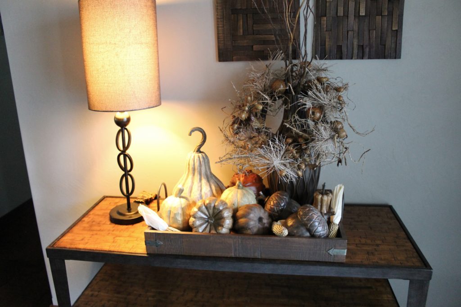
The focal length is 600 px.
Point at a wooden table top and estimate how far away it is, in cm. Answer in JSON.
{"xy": [356, 221], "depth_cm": 220.3}
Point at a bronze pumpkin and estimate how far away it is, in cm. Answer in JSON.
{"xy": [252, 220], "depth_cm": 194.6}
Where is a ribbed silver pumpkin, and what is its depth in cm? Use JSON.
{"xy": [199, 174], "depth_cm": 212.6}
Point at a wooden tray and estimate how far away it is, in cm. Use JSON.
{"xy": [248, 246], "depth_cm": 194.2}
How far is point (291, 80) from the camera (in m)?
2.042
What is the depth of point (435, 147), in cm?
230.7
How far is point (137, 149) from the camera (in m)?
2.462
